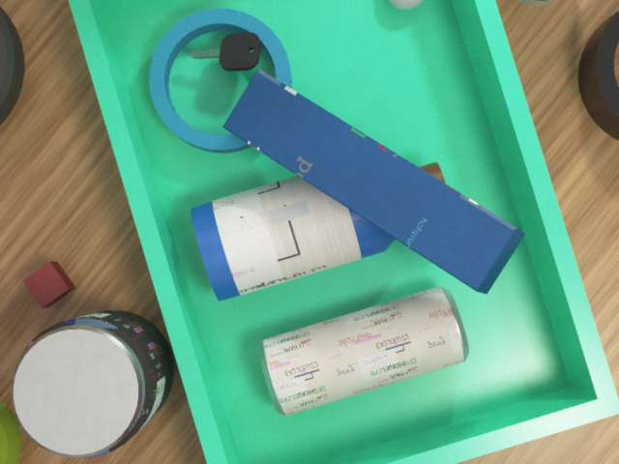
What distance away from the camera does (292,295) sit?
2.532 ft

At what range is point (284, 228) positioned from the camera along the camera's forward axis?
2.320 ft

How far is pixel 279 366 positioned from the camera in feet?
2.359

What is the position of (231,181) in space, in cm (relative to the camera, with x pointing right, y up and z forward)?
(-5.4, 3.5, 77.4)

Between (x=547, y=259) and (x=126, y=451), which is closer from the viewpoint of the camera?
(x=547, y=259)

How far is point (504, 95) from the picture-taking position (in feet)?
2.308

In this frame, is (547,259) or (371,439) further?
(371,439)

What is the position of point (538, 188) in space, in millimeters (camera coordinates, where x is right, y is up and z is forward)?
(145, 28, 702)

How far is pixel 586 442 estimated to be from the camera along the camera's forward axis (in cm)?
77.2

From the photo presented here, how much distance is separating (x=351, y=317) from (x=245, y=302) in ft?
0.270

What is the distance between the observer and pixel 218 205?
72.3 cm

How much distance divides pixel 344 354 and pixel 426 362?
2.13 inches

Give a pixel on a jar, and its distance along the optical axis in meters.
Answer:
[91,383], 0.640 meters

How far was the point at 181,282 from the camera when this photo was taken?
74.1 cm

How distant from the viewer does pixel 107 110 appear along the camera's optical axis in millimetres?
703

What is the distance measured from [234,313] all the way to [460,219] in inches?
7.82

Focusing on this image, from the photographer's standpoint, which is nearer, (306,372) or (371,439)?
(306,372)

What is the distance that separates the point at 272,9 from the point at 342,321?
225 mm

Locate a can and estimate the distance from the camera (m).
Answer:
(364, 351), 0.718 m
